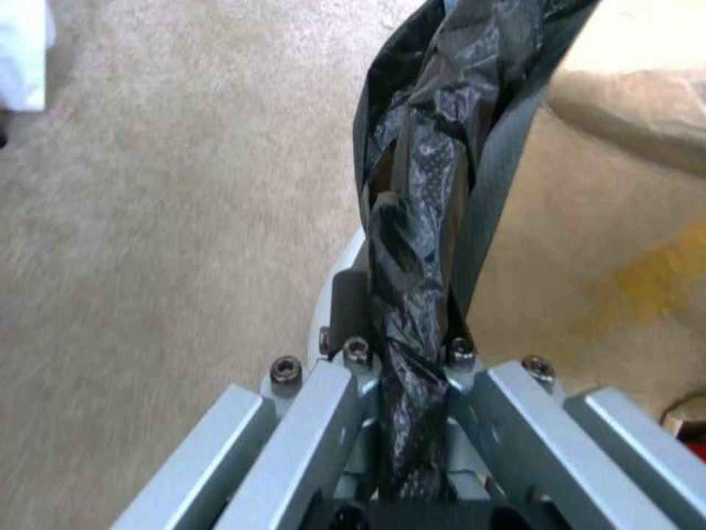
> Depth to point column 308, row 270, please.
45.7 cm
> Point column 24, row 144 is how far from the camera?
38.8 cm
> Depth to point column 45, row 376, please.
32.6 cm
> Now determine: point column 308, row 82 or point column 61, row 147, which is farther from the camera?
point column 308, row 82
> Estimate how far from the lens point column 140, row 227 is.
40.1 cm
> Say the depth of point column 28, row 165.
38.2 cm
